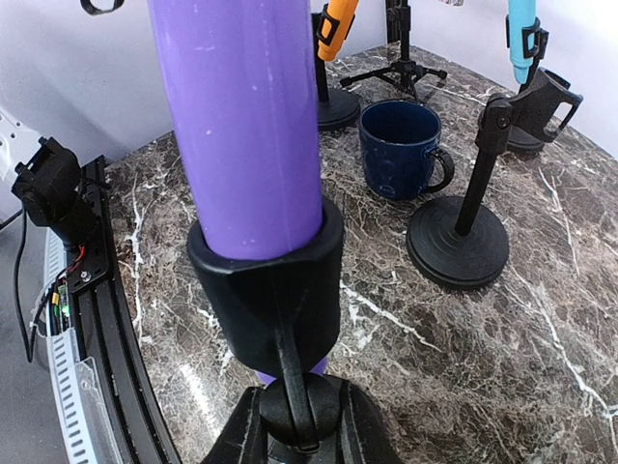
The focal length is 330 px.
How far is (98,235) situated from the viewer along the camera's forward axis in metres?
0.397

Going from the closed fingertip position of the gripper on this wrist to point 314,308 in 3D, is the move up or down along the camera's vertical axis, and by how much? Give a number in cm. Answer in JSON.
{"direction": "up", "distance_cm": 3.3}

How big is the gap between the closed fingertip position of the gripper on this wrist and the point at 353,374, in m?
0.183

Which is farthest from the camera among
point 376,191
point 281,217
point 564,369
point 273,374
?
point 376,191

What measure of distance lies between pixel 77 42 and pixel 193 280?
0.445 metres

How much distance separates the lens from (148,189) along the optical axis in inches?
17.86

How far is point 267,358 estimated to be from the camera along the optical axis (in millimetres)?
86

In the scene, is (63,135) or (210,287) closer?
(210,287)

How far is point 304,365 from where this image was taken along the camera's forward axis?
0.292 ft

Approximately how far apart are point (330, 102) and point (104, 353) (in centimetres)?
46.1

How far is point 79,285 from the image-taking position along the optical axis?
0.349 meters

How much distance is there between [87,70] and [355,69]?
0.499 metres

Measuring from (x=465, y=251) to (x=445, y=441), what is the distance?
0.174 metres

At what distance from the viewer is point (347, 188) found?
39.2 cm

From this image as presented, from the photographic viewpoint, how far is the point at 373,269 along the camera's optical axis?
0.318 metres

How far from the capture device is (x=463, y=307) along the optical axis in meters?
0.276

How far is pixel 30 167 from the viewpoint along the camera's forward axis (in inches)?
11.31

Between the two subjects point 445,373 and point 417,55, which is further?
point 417,55

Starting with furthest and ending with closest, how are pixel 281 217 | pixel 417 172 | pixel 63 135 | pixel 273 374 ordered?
pixel 63 135
pixel 417 172
pixel 273 374
pixel 281 217

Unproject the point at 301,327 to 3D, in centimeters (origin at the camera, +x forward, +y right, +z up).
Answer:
(8.0, 0.0, -2.3)

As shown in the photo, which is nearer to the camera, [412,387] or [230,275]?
[230,275]

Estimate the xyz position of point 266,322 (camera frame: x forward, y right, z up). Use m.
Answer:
(0.076, -0.008, -0.021)

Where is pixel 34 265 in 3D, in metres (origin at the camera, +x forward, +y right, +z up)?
(0.398, -0.413, -0.051)

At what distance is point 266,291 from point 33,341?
16.74 inches

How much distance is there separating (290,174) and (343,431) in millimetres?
60

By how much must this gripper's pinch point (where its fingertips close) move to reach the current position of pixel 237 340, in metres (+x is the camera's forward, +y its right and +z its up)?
(-0.008, -0.017, 0.023)

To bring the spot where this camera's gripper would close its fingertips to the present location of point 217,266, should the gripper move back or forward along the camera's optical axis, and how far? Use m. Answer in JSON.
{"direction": "back", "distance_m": 0.023}
